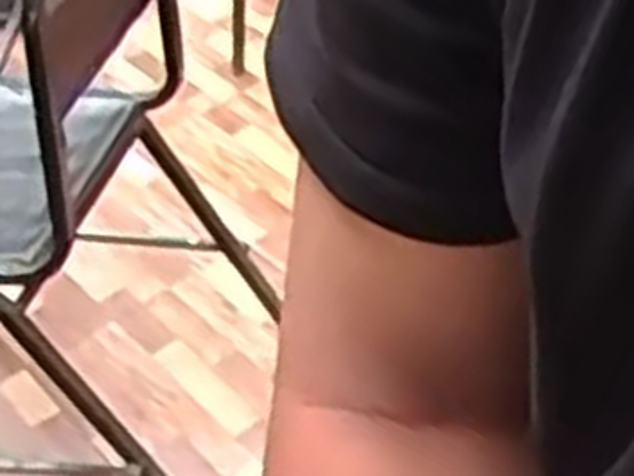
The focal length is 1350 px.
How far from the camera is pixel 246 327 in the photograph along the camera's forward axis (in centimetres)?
200.4

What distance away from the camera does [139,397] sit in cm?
194.5

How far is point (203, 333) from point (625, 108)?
1.78 metres

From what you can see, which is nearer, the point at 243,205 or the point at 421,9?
the point at 421,9

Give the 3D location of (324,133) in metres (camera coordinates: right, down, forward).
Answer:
(0.002, -0.028, 0.368)

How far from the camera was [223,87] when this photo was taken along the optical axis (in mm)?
2504

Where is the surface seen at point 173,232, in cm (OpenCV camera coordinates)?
(-22.5, -0.9, 217.9)

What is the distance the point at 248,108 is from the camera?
8.214 feet

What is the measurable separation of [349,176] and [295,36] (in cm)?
4.9

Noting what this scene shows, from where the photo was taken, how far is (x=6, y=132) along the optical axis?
1.67m

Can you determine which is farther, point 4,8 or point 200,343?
point 4,8

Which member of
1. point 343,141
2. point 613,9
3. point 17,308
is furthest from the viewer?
point 17,308

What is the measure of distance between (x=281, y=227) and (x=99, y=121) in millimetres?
575

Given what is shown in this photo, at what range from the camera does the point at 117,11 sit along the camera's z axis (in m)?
1.45

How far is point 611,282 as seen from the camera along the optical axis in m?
0.25

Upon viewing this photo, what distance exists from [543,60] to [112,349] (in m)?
1.80

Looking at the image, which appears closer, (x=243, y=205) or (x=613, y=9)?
(x=613, y=9)

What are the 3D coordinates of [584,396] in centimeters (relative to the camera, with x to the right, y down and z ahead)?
(5.7, 3.4, 28.6)

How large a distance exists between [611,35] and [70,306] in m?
1.86

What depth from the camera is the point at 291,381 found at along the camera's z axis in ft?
1.32

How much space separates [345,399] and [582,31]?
0.598 ft

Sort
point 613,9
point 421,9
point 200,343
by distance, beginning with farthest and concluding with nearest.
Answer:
1. point 200,343
2. point 421,9
3. point 613,9

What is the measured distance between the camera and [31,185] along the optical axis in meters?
1.57
